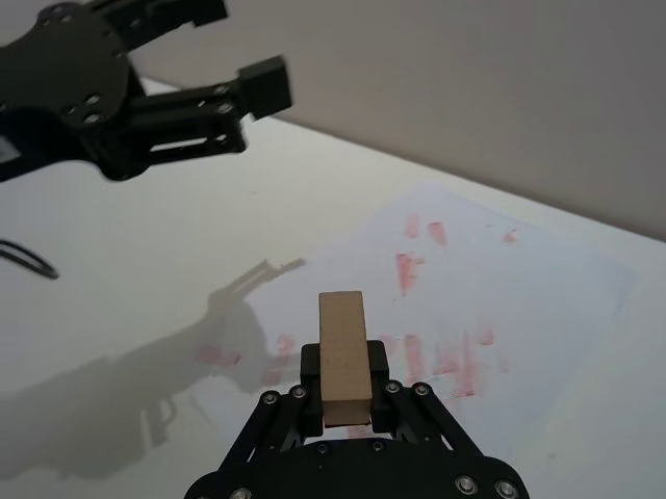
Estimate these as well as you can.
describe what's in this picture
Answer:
A black gripper holds a brown block over a white sheet with reddish smudges on a white table, with another black robot gripper at the upper left.
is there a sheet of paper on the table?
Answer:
Yes, there is.
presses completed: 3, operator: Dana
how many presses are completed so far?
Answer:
3 presses have been completed.
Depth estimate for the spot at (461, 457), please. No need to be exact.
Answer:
11 centimetres
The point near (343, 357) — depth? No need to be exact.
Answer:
16 centimetres
